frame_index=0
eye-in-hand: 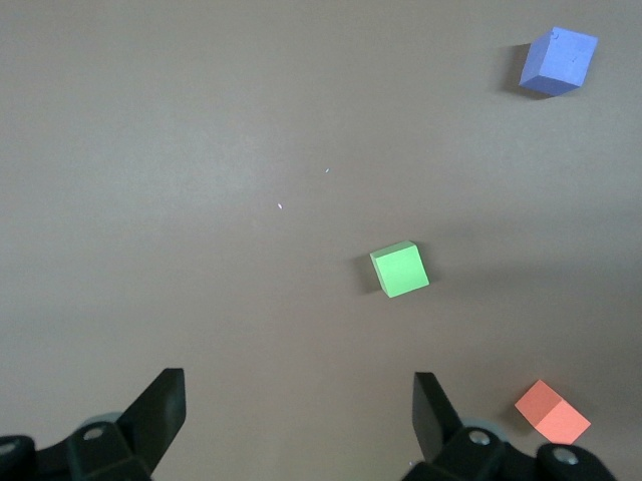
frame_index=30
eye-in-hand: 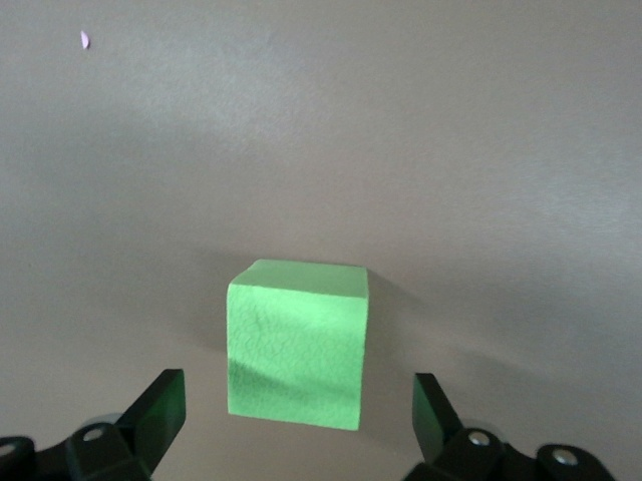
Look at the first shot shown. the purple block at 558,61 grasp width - 8.1 cm
